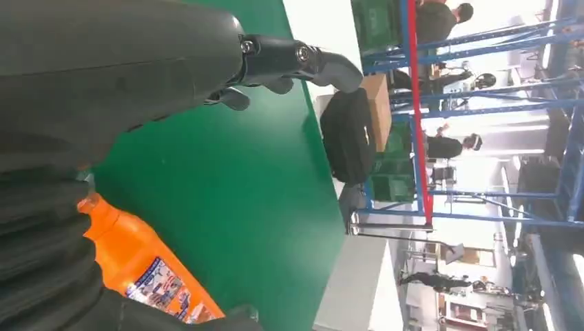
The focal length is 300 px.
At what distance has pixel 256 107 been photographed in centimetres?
58.5

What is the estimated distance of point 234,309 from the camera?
487 millimetres
